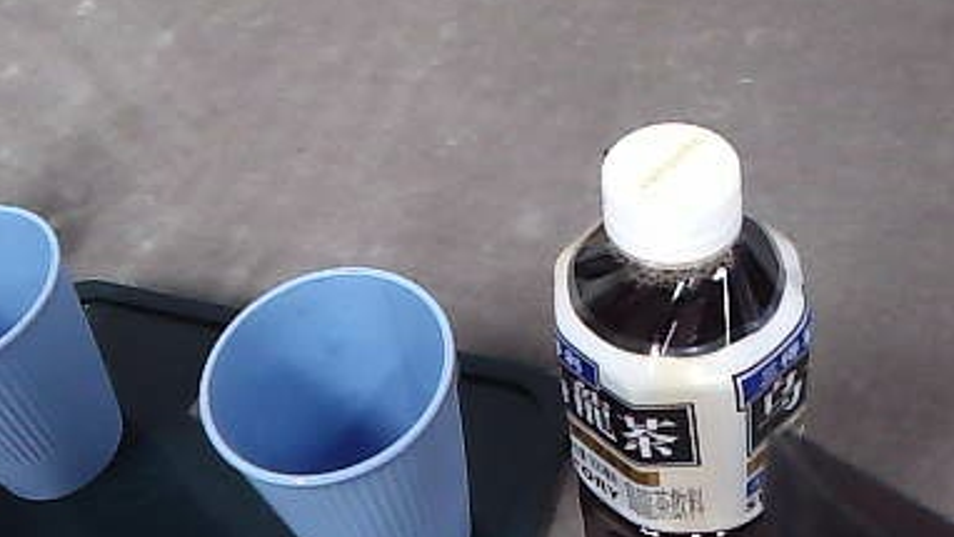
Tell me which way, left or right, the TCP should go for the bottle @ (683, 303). right
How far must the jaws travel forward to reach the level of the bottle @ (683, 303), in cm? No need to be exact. ~13 centimeters
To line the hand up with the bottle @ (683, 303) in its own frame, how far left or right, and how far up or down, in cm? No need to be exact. right 7 centimeters; down 4 centimeters
